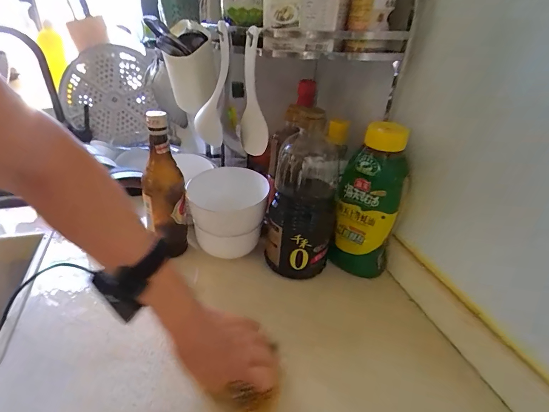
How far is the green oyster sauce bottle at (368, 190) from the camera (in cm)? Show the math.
Opposite edges: (388, 120), (351, 274)
Actual size parallel to the image plane: about 24.8 cm
Size in the image = sqrt((388 - 351)^2 + (274 - 120)^2) = 158 px
Focal length: about 330 px
Distance from the camera = focal length * actual size / size in the image = 330 * 24.8 / 158 = 51.8 cm
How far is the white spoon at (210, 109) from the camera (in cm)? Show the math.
Opposite edges: (219, 20), (209, 145)
Actual size parallel to the image plane: about 19.9 cm
Size in the image = sqrt((219 - 209)^2 + (145 - 20)^2) = 125 px
Distance from the camera = focal length * actual size / size in the image = 330 * 19.9 / 125 = 52.5 cm
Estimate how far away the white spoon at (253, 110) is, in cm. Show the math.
Opposite edges: (254, 26), (253, 155)
Actual size parallel to the image plane: about 20.0 cm
Size in the image = sqrt((254 - 253)^2 + (155 - 26)^2) = 129 px
Distance from the camera = focal length * actual size / size in the image = 330 * 20.0 / 129 = 51.2 cm
